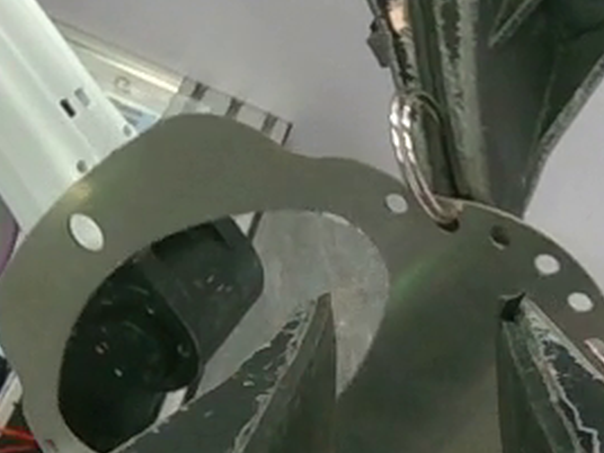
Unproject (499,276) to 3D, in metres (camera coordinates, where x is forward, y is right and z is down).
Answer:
(0.165, 0.034, 0.009)

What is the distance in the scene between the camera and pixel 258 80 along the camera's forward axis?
767mm

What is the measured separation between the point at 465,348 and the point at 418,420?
18 millimetres

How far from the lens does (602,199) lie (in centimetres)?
77.1

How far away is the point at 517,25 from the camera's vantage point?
0.610ft

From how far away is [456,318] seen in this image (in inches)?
6.66

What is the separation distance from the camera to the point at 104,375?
45.7 cm

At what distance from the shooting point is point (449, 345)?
0.171 metres

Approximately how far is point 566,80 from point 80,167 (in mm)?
276

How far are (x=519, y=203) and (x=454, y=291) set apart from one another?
0.072 feet

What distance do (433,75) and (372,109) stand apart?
59.2cm

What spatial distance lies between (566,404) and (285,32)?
66.0 centimetres

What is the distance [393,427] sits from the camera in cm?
18.1

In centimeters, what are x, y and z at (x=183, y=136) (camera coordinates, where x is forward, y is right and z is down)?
(17.6, -2.0, -1.6)

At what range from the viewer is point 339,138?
786mm

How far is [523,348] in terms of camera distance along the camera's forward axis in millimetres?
117

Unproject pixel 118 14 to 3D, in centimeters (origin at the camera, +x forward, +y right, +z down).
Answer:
(75.7, -13.5, -16.1)
